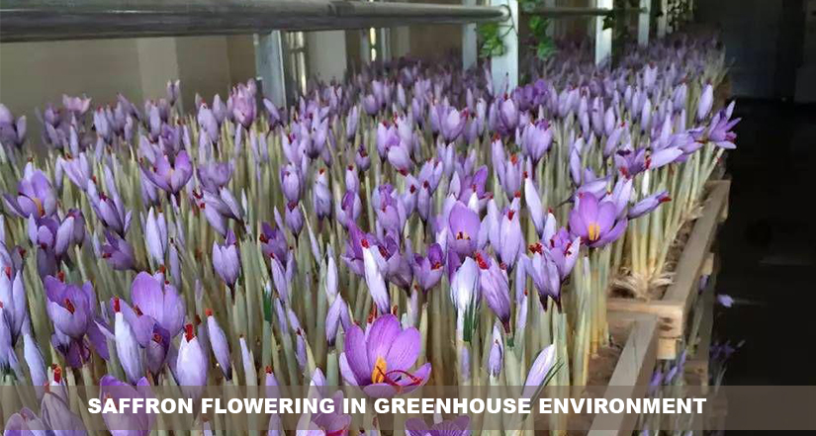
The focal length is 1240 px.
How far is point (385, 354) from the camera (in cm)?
91.3
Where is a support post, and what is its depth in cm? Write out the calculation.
Location: (271, 66)
Opposite edges: (267, 34), (277, 106)
Apparent span = sqrt((277 - 267)**2 + (106 - 34)**2) = 73 px
Real span ~ 9.9 cm
Depth = focal length * real span / apparent span = 1240 * 9.9 / 73 = 168.2 cm
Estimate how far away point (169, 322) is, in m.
0.951
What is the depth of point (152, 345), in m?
0.932
